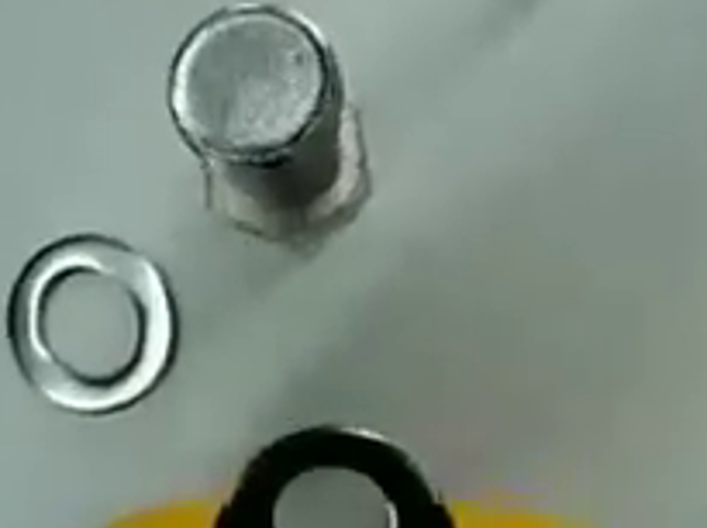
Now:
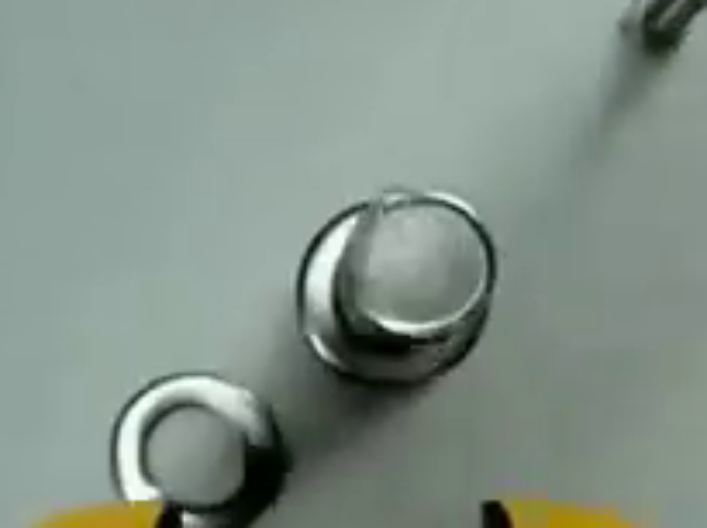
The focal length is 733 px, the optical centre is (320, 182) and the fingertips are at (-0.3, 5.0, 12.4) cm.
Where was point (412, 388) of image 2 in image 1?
[307, 245]
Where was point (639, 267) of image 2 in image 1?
[566, 135]
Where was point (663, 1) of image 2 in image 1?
out of view
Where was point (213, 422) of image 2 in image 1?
[107, 287]
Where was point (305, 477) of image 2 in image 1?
[200, 343]
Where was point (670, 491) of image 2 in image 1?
[596, 385]
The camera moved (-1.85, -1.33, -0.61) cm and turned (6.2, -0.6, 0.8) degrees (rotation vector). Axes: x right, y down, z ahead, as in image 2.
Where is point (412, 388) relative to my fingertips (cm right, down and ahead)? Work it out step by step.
Match in image 1: (307, 245)
Lens distortion: small
Corrected for the turn = (307, 245) rotated by (-6.2, 0.6, -0.8) degrees = (316, 326)
Shift in x = 316 − 412 = -96 px
Pixels from centre = 316 − 320 = -4 px
Depth = (focal length × move right − pixels from centre × move ahead) / shift = (733 × (-1.85) − (-4) × (-0.61)) / (-96) = (-1356.05 − 2.44) / (-96) = -1358.49 / (-96) = 14.2 cm
Right of the camera = (x − centre x) × depth / focal length = (412 − 320) × 14.2 / 733 = 1.8 cm
Down from the camera = (y − centre y) × depth / focal length = (388 − 182) × 14.2 / 733 = 4.0 cm
From the fingertips = (right, down, depth) − fingertips = (1.8, 4.0, 14.2) − (-0.3, 5.0, 12.4) = (2.1, -1.0, 1.8) cm
Between the fingers? no
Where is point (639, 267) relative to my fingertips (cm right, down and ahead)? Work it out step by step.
Match in image 1: (566, 135)
Lens distortion: too large to triangulate
Depth ≈ 15.0 cm
Right of the camera ≈ 7.0 cm
Down from the camera ≈ 1.9 cm
From the fingertips = (right, down, depth) − fingertips = (7.0, 1.9, 15.0) − (-0.3, 5.0, 12.4) = (7.3, -3.1, 2.6) cm
Between the fingers? no
